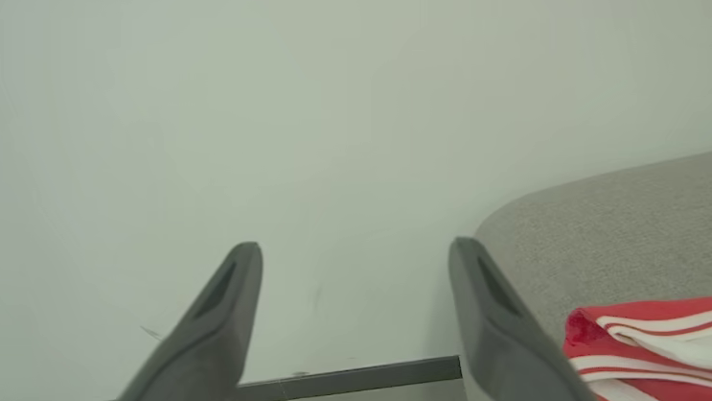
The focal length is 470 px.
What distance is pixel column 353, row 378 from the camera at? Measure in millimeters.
about 704 millimeters
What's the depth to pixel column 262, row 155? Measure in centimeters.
about 53.1 centimeters
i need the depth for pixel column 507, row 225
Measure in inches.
about 16.9 inches
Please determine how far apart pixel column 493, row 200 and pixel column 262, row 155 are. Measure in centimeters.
about 26.4 centimeters
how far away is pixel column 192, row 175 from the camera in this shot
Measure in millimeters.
about 546 millimeters
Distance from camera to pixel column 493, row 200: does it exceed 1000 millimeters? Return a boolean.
false
